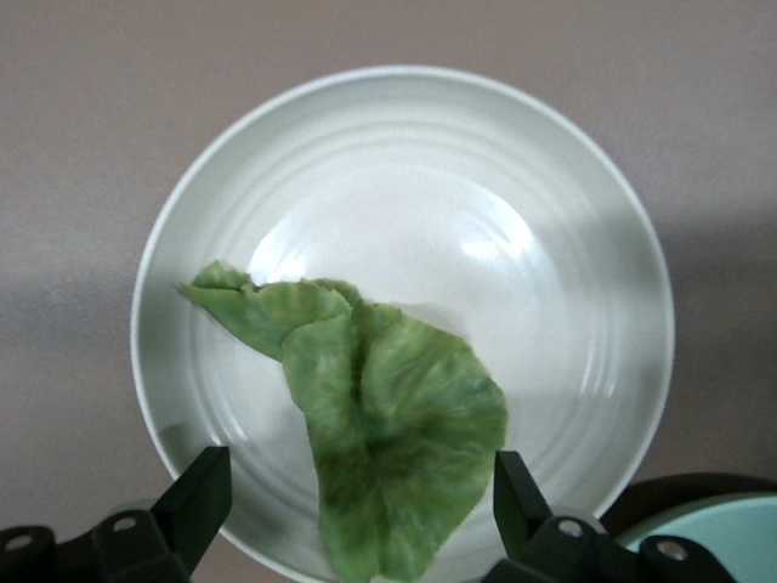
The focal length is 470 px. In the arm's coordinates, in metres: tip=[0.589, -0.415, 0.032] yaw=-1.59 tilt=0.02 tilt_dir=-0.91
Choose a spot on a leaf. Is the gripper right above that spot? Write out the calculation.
Leaf: pixel (389, 425)
Going straight down, the gripper lands at: (364, 461)
Offset right in the picture ≈ 0.010 m
Offset up in the picture ≈ 0.012 m
Picture right, in the arm's axes = (cos(yaw), sin(yaw)) = (cos(-1.59), sin(-1.59)) = (-0.019, -1.000)
Picture up, in the arm's axes = (-sin(yaw), cos(yaw)) = (1.000, -0.019)
Move = offset right × picture right + offset up × picture up = 0.010 × (-0.019, -1.000) + 0.012 × (1.000, -0.019) = (0.012, -0.010) m
New position = tip + move = (0.589, -0.415) + (0.012, -0.010) = (0.601, -0.425) m
Distance to move = √(0.012² + (-0.010)²) = 0.016 m
Lined up (within 0.02 m)? 0.016 < 0.02, so yes
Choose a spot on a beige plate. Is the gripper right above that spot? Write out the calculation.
Beige plate: pixel (546, 244)
Going straight down, the gripper lands at: (364, 461)
Offset right in the picture ≈ 0.073 m
Offset up in the picture ≈ 0.079 m
Picture right, in the arm's axes = (cos(yaw), sin(yaw)) = (cos(-1.59), sin(-1.59)) = (-0.019, -1.000)
Picture up, in the arm's axes = (-sin(yaw), cos(yaw)) = (1.000, -0.019)
Move = offset right × picture right + offset up × picture up = 0.073 × (-0.019, -1.000) + 0.079 × (1.000, -0.019) = (0.078, -0.075) m
New position = tip + move = (0.589, -0.415) + (0.078, -0.075) = (0.667, -0.490) m
Distance to move = √(0.078² + (-0.075)²) = 0.108 m
Lined up (within 0.02 m)? 0.108 ≥ 0.02, so no
